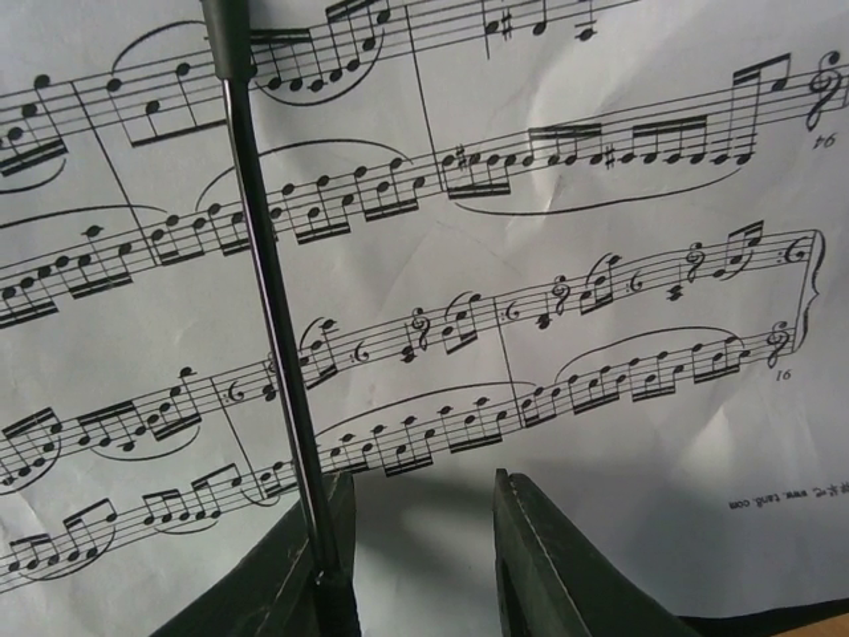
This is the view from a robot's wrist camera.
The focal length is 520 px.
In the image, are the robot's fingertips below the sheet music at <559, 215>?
Yes.
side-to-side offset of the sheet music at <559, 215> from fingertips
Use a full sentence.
To line the gripper up with the sheet music at <559, 215>, it needs to move 2.1 cm to the right.
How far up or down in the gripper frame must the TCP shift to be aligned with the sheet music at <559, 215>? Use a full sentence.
The gripper-frame vertical offset from the gripper line to the sheet music at <559, 215> comes out to 5.1 cm up.
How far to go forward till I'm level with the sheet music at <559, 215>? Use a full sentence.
The axial distance from the jaws to the sheet music at <559, 215> is 0.8 cm.
